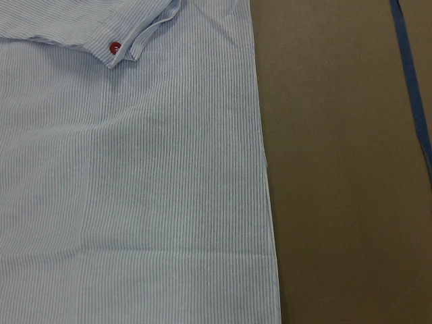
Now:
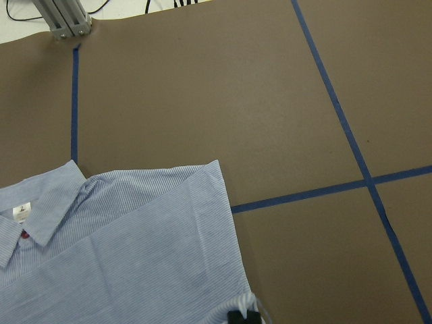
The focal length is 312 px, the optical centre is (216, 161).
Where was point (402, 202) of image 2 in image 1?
out of view
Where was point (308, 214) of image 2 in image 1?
out of view
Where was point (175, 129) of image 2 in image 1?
out of view
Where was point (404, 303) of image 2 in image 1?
[393, 85]
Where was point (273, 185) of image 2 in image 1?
out of view
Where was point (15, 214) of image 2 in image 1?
out of view
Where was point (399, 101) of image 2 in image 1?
out of view
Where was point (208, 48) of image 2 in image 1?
out of view
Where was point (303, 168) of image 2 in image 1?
out of view
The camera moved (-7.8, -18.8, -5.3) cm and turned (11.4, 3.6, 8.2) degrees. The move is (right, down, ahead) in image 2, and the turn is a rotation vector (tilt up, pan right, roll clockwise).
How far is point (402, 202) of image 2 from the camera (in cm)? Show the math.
In image 1: out of view, so can't triangulate
Depth by eye ≈ 39.1 cm
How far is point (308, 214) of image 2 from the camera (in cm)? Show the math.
In image 1: out of view, so can't triangulate
Depth by eye ≈ 39.5 cm
